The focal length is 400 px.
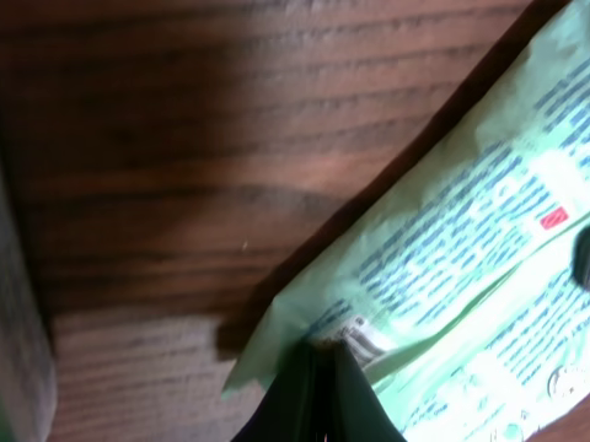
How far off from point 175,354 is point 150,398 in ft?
0.048

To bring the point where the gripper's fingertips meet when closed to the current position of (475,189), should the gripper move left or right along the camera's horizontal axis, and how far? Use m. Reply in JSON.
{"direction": "right", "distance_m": 0.034}

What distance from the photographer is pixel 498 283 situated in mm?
90

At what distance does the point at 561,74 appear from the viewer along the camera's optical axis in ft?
0.262

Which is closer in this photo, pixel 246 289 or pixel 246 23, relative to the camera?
pixel 246 23

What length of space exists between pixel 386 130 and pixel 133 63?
0.172 feet

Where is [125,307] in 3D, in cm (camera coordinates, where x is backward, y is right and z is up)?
(-9.1, -3.7, -1.9)

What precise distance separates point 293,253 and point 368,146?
0.031 m

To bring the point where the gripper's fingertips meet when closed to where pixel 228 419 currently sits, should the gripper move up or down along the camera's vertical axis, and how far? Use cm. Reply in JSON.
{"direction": "down", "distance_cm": 2.1}

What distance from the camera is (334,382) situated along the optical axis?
7.3cm

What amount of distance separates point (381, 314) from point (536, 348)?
0.145 ft

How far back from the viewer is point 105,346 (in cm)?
9.4

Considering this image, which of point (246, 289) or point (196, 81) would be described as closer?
point (196, 81)

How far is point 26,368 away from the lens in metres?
0.077

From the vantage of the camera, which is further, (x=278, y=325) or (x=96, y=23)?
(x=278, y=325)

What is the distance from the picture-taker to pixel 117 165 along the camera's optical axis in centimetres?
7.9

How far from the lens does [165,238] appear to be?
8.7cm

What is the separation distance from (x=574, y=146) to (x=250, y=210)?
0.235 ft

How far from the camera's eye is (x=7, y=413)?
7.0 centimetres

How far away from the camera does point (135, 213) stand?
8.3cm

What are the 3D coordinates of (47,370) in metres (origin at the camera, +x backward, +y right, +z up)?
(-0.086, -0.052, -0.031)

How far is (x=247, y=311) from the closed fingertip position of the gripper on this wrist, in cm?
2.1

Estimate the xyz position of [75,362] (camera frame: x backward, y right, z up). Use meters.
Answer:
(-0.094, -0.050, -0.032)

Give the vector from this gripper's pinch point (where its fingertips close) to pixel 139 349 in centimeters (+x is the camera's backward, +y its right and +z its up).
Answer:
(-0.1, -4.2, 0.4)

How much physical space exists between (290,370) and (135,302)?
0.128ft
